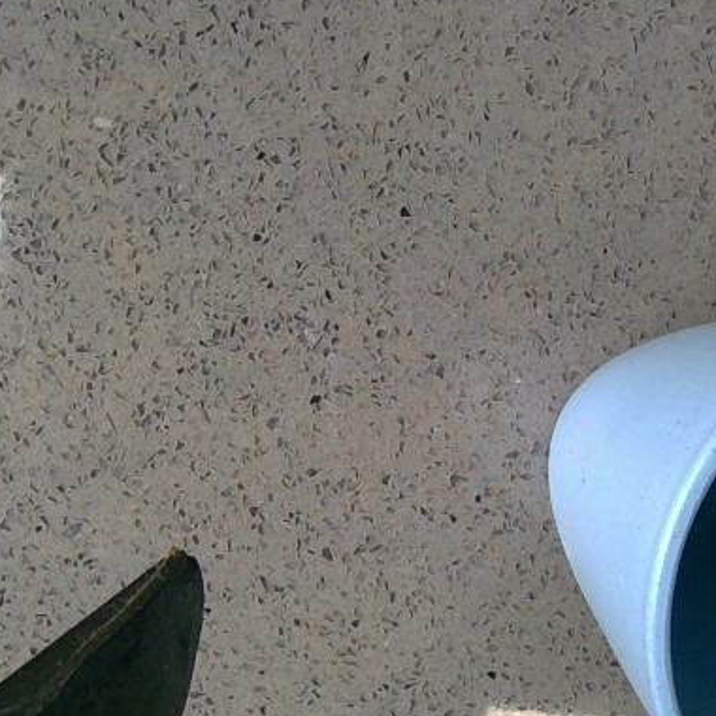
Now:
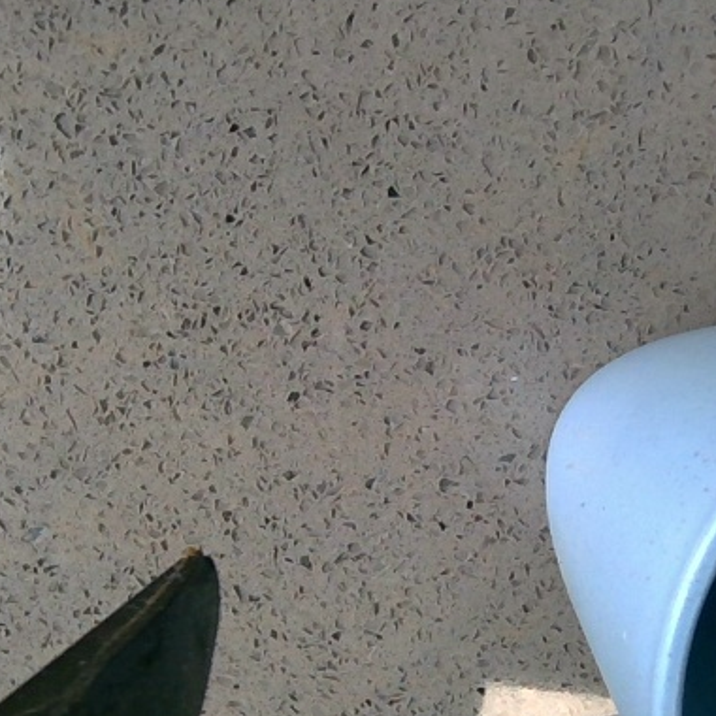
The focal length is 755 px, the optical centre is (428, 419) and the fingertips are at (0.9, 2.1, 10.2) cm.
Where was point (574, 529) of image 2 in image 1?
[575, 503]
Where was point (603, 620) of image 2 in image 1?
[603, 573]
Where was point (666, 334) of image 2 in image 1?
[655, 336]
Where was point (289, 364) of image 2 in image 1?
[311, 370]
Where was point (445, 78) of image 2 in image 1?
[452, 109]
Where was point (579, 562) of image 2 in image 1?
[580, 531]
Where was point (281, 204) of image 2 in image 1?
[304, 224]
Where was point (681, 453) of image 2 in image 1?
[666, 423]
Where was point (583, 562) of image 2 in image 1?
[584, 530]
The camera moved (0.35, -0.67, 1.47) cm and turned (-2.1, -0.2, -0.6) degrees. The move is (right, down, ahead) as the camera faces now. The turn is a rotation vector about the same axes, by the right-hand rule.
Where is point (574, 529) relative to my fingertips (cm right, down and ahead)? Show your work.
In image 1: (575, 503)
Lens distortion: small
Corrected for the turn = (575, 503) rotated by (2.1, 0.2, 0.6) degrees = (576, 477)
Parallax in y = 477 - 529 = -52 px
Pixels from centre = 477 - 419 = 58 px
Depth = (focal length * move down - pixels from centre * move ahead) / parallax = (755 * (-0.67) - 58 * 1.47) / (-52) = (-505.85 - 85.26) / (-52) = -591.11 / (-52) = 11.4 cm
Right of the camera = (x - centre x) * depth / focal length = (574 - 428) * 11.4 / 755 = 2.2 cm
Down from the camera = (y - centre y) * depth / focal length = (529 - 419) * 11.4 / 755 = 1.7 cm
From the fingertips = (right, down, depth) - fingertips = (2.2, 1.7, 11.4) - (0.9, 2.1, 10.2) = (1.3, -0.4, 1.2) cm
Between the fingers? maybe
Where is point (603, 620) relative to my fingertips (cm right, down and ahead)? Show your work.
In image 1: (603, 573)
Lens distortion: small
Corrected for the turn = (603, 573) rotated by (2.1, 0.2, 0.6) degrees = (603, 546)
Parallax in y = 546 - 620 = -74 px
Pixels from centre = 546 - 419 = 127 px
Depth = (focal length * move down - pixels from centre * move ahead) / parallax = (755 * (-0.67) - 127 * 1.47) / (-74) = (-505.85 - 186.69) / (-74) = -692.54 / (-74) = 9.4 cm
Right of the camera = (x - centre x) * depth / focal length = (603 - 428) * 9.4 / 755 = 2.2 cm
Down from the camera = (y - centre y) * depth / focal length = (620 - 419) * 9.4 / 755 = 2.5 cm
From the fingertips = (right, down, depth) - fingertips = (2.2, 2.5, 9.4) - (0.9, 2.1, 10.2) = (1.3, 0.4, -0.8) cm
Between the fingers? yes
